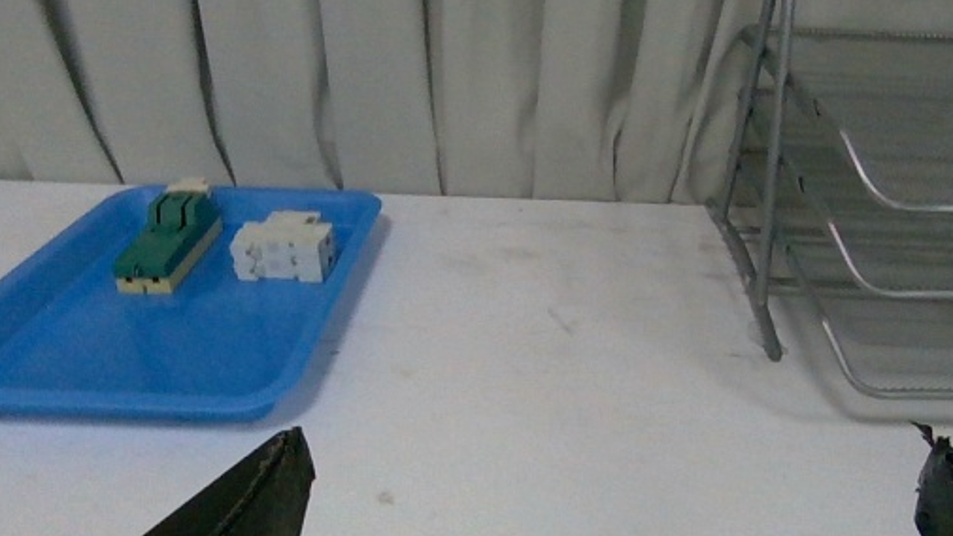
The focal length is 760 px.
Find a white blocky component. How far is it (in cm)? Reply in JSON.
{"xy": [285, 248], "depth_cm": 62.8}
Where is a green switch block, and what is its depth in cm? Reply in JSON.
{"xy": [168, 238], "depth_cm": 63.8}
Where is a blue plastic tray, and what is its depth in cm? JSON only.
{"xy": [66, 363], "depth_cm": 53.8}
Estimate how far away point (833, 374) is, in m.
0.546
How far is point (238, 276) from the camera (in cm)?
64.1
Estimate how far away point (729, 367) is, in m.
0.555
